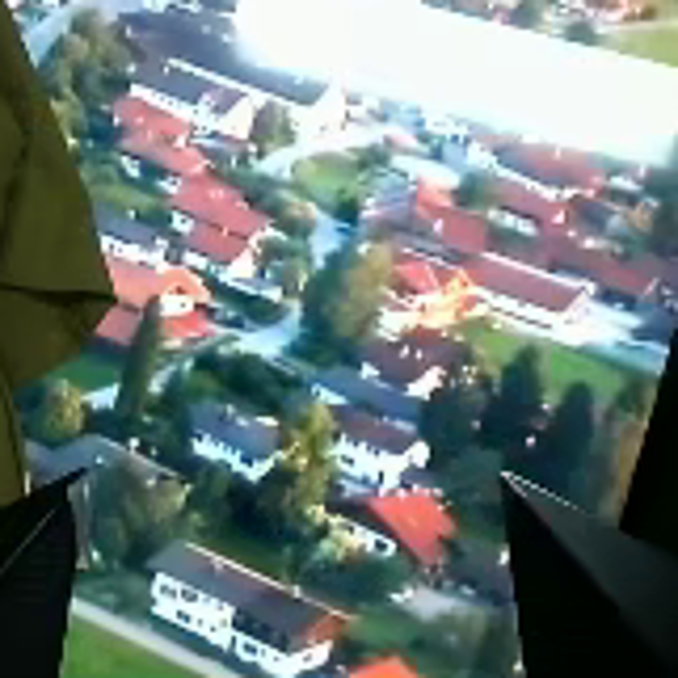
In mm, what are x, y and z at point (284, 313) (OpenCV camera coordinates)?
(-24, -11, 427)

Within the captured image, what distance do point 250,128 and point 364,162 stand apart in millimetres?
53

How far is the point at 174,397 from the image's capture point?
1.372ft

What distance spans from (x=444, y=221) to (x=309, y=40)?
101mm

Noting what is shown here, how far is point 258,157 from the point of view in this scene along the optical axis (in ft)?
1.420

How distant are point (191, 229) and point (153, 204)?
0.020 m

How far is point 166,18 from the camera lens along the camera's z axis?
436 mm

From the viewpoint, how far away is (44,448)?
0.409 meters

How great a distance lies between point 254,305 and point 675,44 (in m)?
0.223

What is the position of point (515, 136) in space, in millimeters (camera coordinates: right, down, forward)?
(79, -90, 443)

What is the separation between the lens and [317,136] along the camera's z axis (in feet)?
1.428

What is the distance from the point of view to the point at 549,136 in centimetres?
44.4

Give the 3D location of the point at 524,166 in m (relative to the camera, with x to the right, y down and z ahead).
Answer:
(0.083, -0.077, 0.443)

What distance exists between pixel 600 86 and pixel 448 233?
0.314ft

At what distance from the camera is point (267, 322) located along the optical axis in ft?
1.399

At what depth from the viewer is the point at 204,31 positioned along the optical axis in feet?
1.431

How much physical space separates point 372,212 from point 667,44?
153mm

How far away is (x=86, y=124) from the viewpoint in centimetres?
42.8
